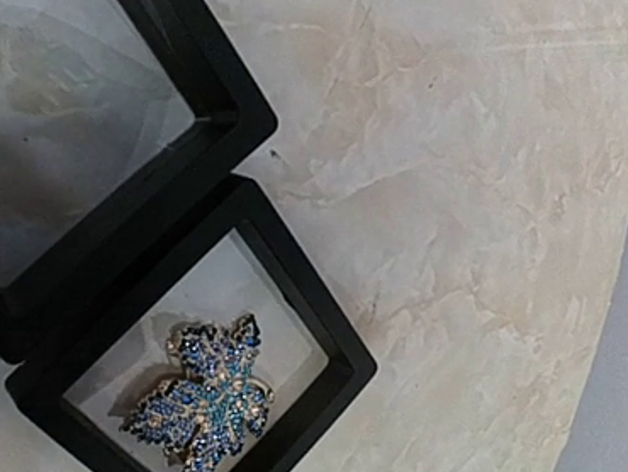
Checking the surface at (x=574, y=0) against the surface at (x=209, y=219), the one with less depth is the surface at (x=209, y=219).
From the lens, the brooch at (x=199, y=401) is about 0.13 m away.
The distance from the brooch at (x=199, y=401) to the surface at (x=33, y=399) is 0.04 m.
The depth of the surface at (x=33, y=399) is 0.10 m.
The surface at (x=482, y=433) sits 0.22 m from the camera.
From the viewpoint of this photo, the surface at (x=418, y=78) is 0.16 m away.
